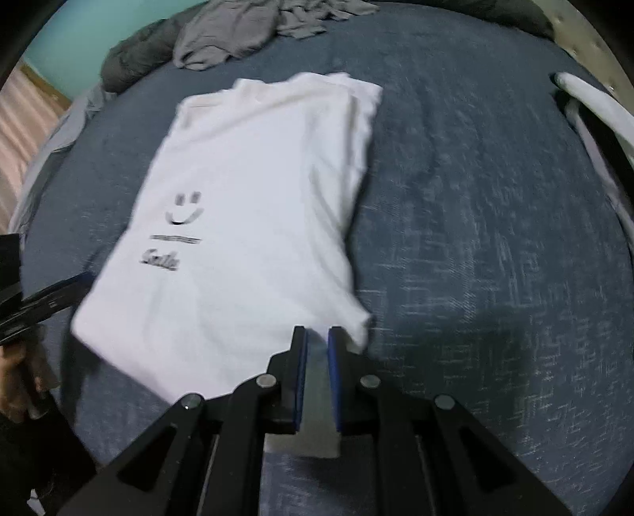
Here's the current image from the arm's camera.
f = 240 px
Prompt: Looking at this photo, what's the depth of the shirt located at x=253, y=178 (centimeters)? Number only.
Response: 17.2

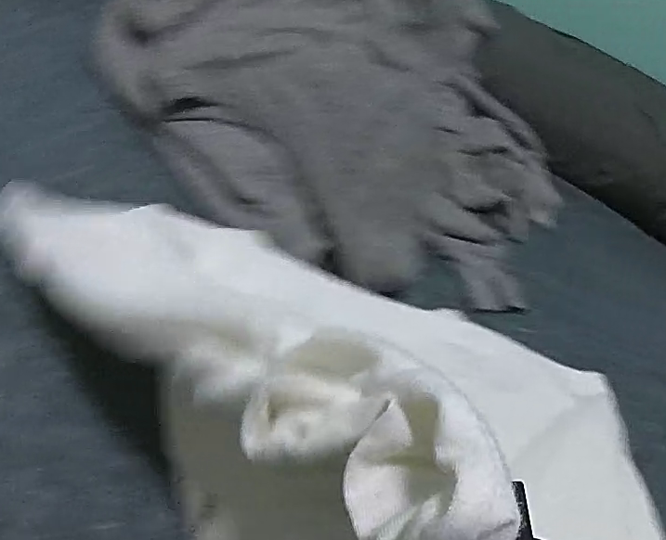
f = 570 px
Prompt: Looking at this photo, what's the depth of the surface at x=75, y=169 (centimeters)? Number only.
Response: 37.8

